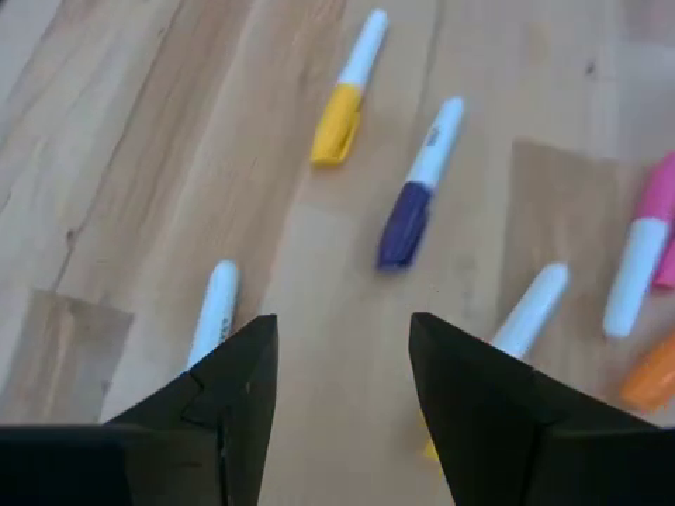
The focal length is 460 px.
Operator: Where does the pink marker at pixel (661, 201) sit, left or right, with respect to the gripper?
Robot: Right.
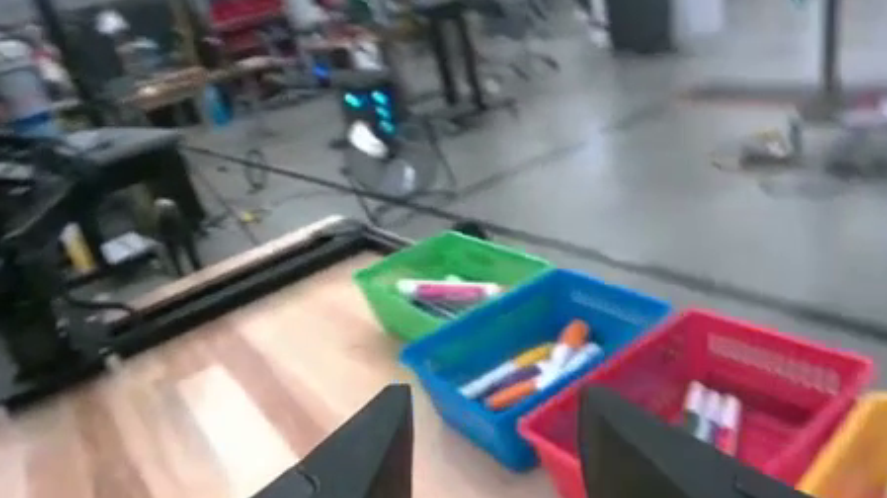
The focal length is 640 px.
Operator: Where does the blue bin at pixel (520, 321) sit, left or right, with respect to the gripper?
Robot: Right.
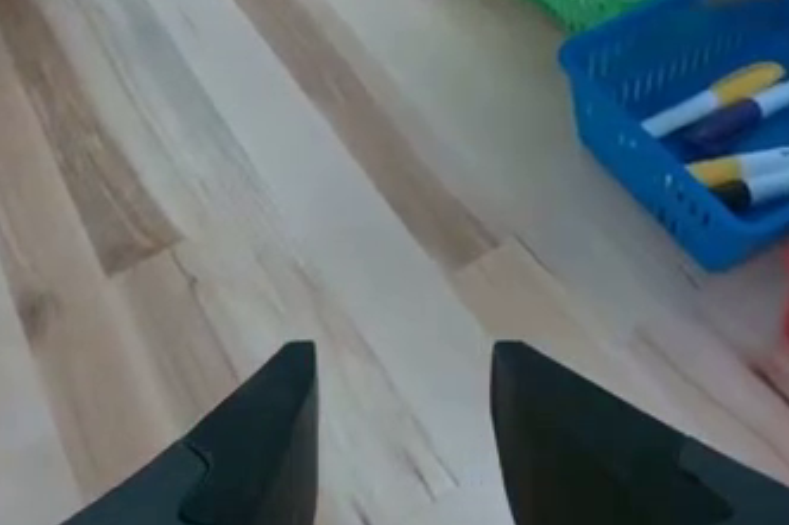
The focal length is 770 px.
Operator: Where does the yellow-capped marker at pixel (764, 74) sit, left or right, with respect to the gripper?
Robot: Right.
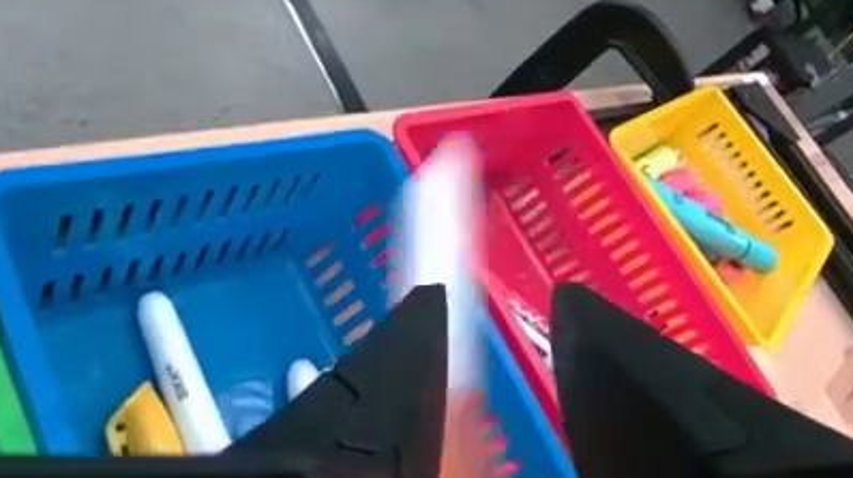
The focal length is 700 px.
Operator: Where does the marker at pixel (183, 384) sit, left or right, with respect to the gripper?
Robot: Left.
